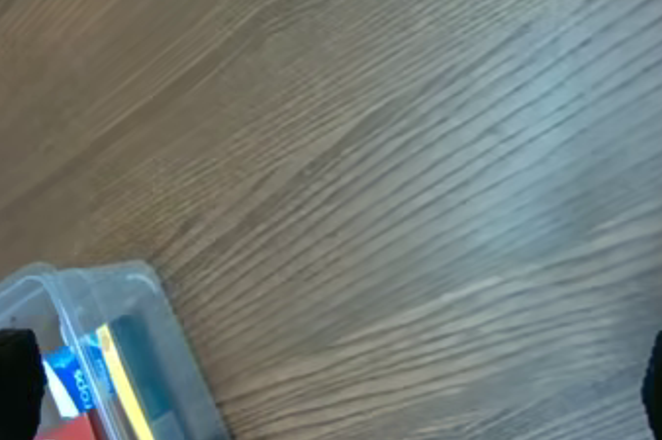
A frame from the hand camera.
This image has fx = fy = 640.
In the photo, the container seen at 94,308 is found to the left of the gripper.
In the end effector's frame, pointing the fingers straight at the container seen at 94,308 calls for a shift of 16.0 centimeters left and 20.7 centimeters down.
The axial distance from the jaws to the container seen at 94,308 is 25.8 centimeters.
